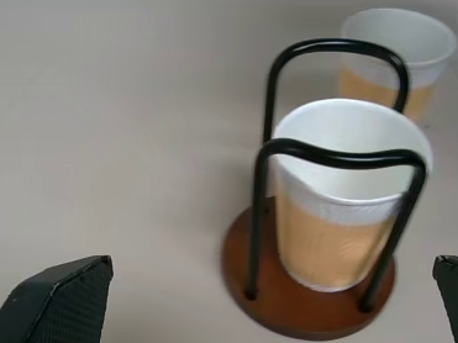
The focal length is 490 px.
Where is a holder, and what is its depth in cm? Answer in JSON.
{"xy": [298, 312], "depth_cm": 26.4}
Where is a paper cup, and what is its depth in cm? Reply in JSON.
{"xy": [336, 214], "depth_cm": 21.0}
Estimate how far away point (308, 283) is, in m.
0.269
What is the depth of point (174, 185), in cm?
33.1
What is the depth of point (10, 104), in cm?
39.1
